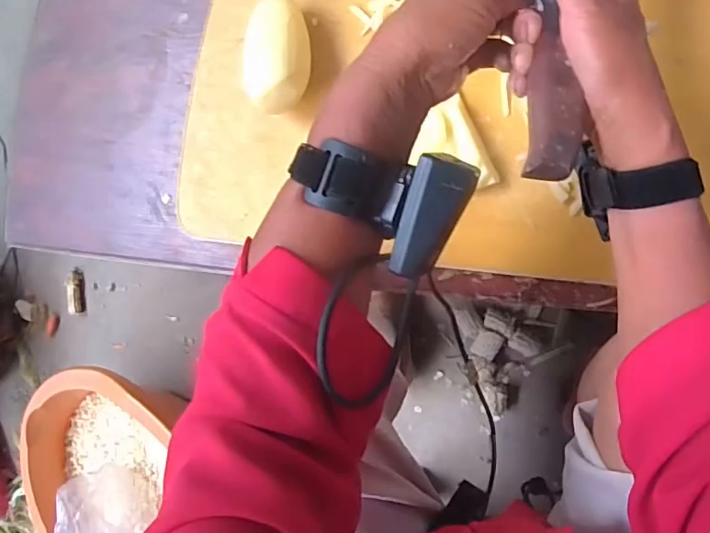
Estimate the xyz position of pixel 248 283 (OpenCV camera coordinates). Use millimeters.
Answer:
(-58, 9, 300)

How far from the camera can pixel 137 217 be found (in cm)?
63.2

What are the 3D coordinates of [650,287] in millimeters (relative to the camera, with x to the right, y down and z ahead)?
(157, 12, 273)

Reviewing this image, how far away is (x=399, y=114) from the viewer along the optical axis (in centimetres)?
30.5

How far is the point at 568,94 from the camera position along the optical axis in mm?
274

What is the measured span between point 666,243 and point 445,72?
154mm

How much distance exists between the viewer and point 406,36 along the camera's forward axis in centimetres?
28.8

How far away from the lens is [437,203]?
0.302 m

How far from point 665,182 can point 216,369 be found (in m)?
0.259

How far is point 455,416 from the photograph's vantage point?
0.819 metres

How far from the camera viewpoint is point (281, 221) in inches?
12.09

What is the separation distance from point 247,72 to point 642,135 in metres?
0.389

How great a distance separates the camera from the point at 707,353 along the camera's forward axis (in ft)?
0.817

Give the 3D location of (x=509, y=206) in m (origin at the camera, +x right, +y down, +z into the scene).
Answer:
(0.142, -0.055, 0.506)

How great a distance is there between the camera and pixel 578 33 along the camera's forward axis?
263 millimetres
